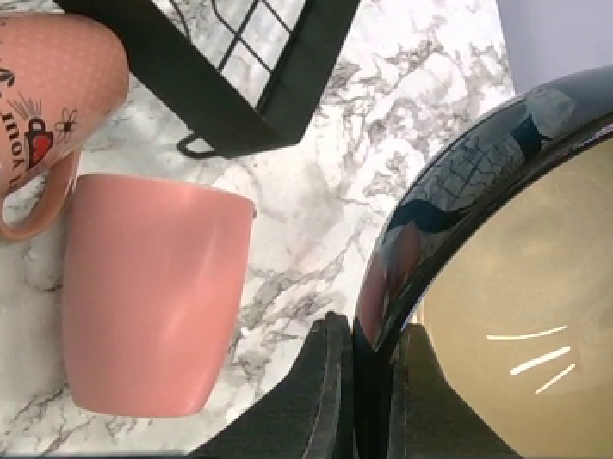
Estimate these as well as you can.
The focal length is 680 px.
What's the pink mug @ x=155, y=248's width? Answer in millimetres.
75 mm
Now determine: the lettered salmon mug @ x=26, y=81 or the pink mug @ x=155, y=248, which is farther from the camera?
The pink mug
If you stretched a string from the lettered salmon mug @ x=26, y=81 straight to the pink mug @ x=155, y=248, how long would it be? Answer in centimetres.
8.1 cm
